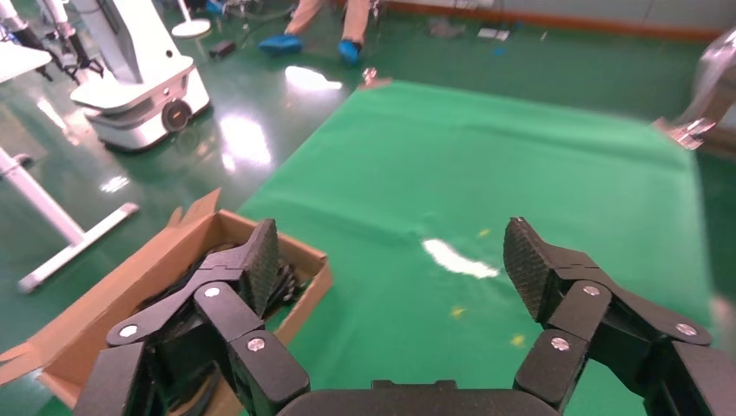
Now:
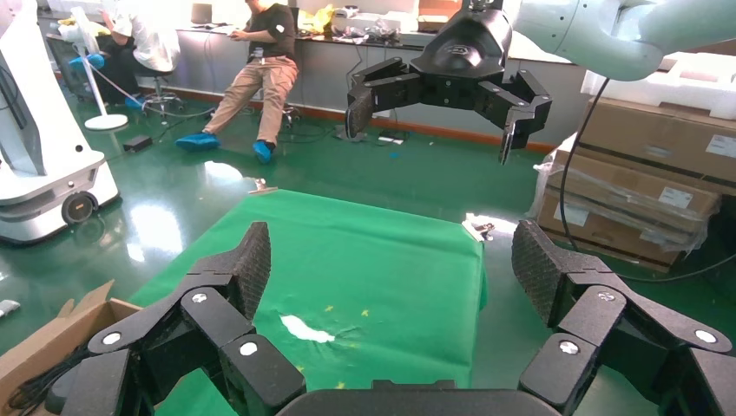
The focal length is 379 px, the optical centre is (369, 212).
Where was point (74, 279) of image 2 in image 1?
[180, 186]
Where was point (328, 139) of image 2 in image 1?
[419, 37]
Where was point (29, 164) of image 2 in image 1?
[127, 72]
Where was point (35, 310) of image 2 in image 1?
[152, 213]
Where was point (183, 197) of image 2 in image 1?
[270, 104]
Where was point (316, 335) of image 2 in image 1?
[472, 268]
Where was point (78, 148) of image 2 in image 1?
[168, 54]
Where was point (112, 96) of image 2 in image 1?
[194, 1]
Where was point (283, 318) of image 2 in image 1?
[425, 243]
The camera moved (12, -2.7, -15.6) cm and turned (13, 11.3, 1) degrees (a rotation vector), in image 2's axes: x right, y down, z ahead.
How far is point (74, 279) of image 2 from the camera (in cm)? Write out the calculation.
Same point in image 1: (180, 186)
Lens distortion: small
Corrected for the turn = (180, 186) rotated by (-13, -11.3, -1) degrees = (72, 280)
Parallax in x = 72 - 74 = -2 px, too small to triangulate
Depth by eye ≈ 171.8 cm
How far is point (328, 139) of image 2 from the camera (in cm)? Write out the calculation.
Same point in image 1: (419, 37)
Lens distortion: small
Corrected for the turn = (419, 37) rotated by (-13, -11.3, -1) degrees = (341, 134)
Parallax in x = 341 - 328 = 13 px
Pixels from centre = 341 - 369 = -28 px
Depth = (focal length · move right - pixels from centre · move ahead) / parallax = (379 · 12 - (-28) · (-15.6)) / 13 = (4548 - 436.8) / 13 = 4111.2 / 13 = 316.2 cm
